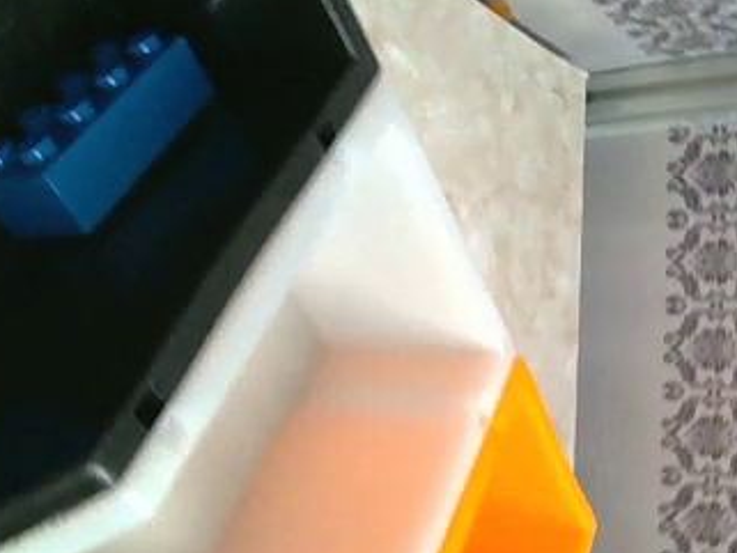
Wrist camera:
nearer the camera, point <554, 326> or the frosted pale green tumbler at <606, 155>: Frosted pale green tumbler not visible
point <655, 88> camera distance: 62.2cm
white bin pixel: <340, 505>
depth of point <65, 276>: 22.8cm
